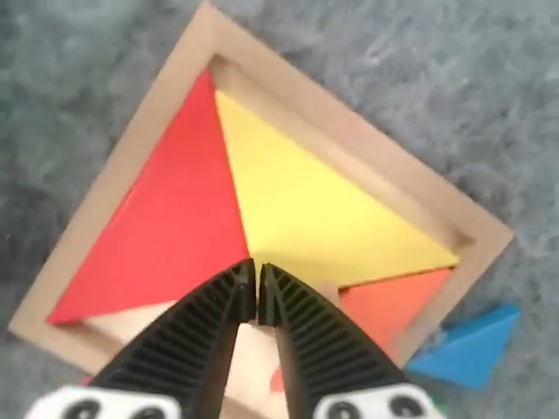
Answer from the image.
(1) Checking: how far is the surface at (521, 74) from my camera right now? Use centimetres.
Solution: 12.7 cm
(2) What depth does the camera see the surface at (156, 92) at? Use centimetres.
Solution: 11.9 cm
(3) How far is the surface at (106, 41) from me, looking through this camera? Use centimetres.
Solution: 11.9 cm
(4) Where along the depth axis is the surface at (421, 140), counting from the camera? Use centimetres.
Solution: 13.0 cm
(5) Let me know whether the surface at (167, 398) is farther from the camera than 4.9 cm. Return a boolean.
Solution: true
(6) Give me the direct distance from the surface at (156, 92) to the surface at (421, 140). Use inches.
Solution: 3.3 in
